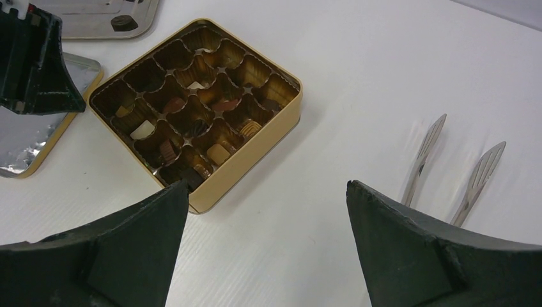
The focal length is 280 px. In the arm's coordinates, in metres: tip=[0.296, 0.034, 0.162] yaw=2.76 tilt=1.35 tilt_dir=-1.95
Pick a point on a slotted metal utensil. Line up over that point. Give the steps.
Slotted metal utensil: pixel (433, 132)
Where the gripper would land: (270, 237)
Gap right in the picture ≈ 0.197 m
Gap up in the picture ≈ 0.122 m
Picture right, in the arm's axes = (cos(yaw), sin(yaw)) = (cos(2.76), sin(2.76)) = (-0.928, 0.372)
Picture up, in the arm's axes = (-sin(yaw), cos(yaw)) = (-0.372, -0.928)
Move = gap right × picture right + gap up × picture up = 0.197 × (-0.928, 0.372) + 0.122 × (-0.372, -0.928) = (-0.228, -0.040) m
Goal = tip + move = (0.296, 0.034) + (-0.228, -0.040) = (0.068, -0.006) m
Distance to move = √((-0.228)² + (-0.040)²) = 0.231 m
Lined up before the move (within 0.02 m)? 0.231 ≥ 0.02, so no
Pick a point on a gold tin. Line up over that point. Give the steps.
Gold tin: pixel (202, 68)
Where the gripper would land: (270, 237)
Gap right in the picture ≈ -0.084 m
Gap up in the picture ≈ 0.195 m
Picture right, in the arm's axes = (cos(yaw), sin(yaw)) = (cos(2.76), sin(2.76)) = (-0.928, 0.372)
Picture up, in the arm's axes = (-sin(yaw), cos(yaw)) = (-0.372, -0.928)
Move = gap right × picture right + gap up × picture up = -0.084 × (-0.928, 0.372) + 0.195 × (-0.372, -0.928) = (0.005, -0.212) m
Goal = tip + move = (0.296, 0.034) + (0.005, -0.212) = (0.301, -0.178) m
Distance to move = √(0.005² + (-0.212)²) = 0.212 m
Lined up before the move (within 0.02 m)? 0.212 ≥ 0.02, so no
